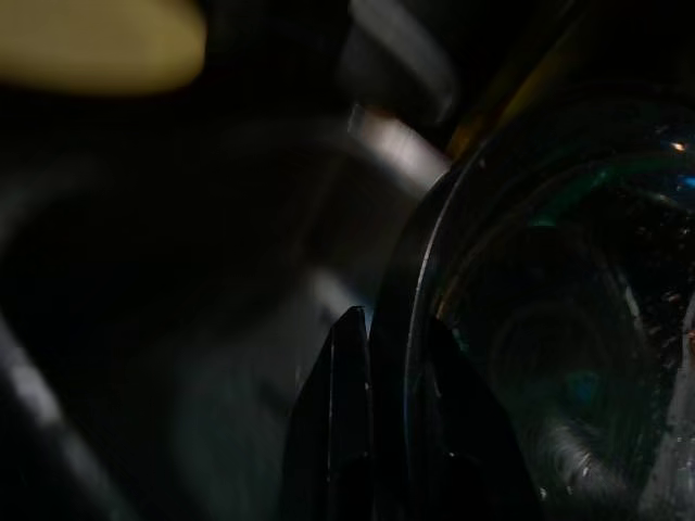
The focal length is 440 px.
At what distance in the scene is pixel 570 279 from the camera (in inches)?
5.69

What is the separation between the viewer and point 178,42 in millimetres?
299

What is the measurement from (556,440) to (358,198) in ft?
1.193

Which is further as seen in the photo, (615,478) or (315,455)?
(615,478)

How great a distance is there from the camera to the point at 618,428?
0.464 ft

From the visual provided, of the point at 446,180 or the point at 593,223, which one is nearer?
the point at 446,180

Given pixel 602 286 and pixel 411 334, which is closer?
pixel 411 334

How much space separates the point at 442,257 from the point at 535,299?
2.59 inches

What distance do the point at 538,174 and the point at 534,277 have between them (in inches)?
1.31

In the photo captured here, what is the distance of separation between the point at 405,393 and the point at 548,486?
8.4 cm

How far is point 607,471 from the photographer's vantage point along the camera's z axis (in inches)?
5.36

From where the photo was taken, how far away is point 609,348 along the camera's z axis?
14.8 cm

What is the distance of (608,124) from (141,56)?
27.2 cm

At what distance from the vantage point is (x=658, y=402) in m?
0.146

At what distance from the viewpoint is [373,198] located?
0.471 metres

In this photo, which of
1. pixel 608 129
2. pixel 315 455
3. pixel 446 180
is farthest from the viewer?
pixel 608 129

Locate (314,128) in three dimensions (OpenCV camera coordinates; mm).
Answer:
(-32, -122, 427)

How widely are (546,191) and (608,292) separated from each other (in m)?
0.051

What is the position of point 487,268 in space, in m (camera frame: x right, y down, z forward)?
(0.040, 0.004, 0.126)

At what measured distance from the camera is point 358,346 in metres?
0.084

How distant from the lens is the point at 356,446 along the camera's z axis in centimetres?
6.8

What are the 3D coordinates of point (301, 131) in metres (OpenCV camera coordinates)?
(-0.044, -0.116, 0.417)

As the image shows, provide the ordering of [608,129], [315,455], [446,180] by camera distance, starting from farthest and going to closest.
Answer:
[608,129] > [446,180] > [315,455]
